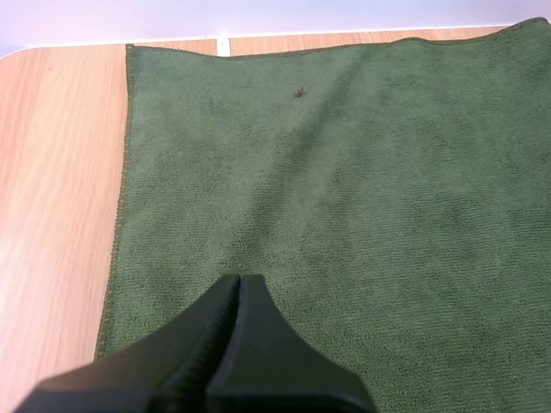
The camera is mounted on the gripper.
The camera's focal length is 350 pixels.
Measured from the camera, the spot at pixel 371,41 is 325mm away.
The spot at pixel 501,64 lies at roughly 310mm from the camera.
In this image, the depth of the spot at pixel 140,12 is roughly 299mm.
